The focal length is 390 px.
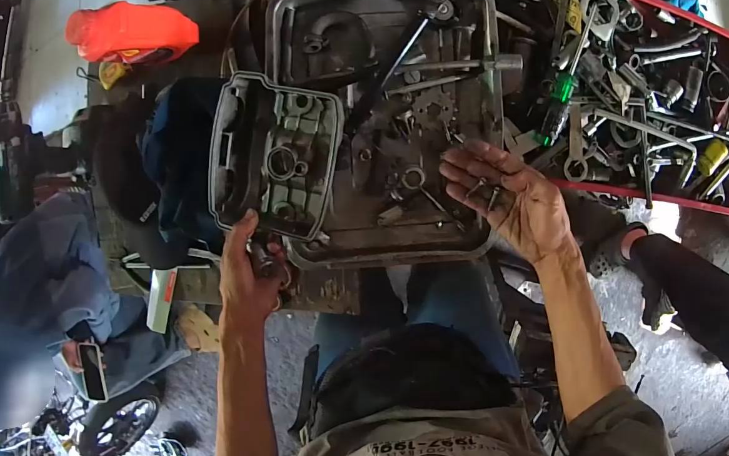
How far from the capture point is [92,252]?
0.826 m

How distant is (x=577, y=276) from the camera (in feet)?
1.179

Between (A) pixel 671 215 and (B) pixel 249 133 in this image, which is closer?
(B) pixel 249 133

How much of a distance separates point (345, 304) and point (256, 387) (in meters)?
0.226

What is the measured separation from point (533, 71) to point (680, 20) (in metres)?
0.301

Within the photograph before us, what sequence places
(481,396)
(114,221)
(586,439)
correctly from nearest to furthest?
(586,439) < (481,396) < (114,221)

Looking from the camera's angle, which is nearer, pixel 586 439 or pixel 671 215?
pixel 586 439

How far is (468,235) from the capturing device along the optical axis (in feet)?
1.746

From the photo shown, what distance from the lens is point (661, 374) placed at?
129.9cm

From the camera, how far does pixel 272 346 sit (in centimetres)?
150.5

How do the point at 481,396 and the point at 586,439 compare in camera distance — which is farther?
the point at 481,396

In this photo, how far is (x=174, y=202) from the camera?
475 millimetres

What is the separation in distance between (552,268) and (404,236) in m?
0.226

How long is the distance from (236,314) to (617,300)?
4.539ft

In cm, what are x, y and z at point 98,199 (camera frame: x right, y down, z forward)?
(-50.0, -5.9, 58.8)

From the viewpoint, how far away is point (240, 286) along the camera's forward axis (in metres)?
0.403

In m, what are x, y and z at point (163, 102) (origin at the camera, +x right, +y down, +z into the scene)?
(-0.252, -0.152, 0.409)

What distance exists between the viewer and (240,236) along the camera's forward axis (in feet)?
1.337

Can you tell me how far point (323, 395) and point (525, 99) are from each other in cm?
48.4

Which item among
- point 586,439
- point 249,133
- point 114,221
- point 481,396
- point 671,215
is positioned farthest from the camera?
point 671,215

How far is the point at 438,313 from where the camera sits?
1.862ft

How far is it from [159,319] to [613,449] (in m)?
0.692

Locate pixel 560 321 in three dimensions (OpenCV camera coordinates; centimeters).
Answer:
(20.8, 10.0, 36.5)
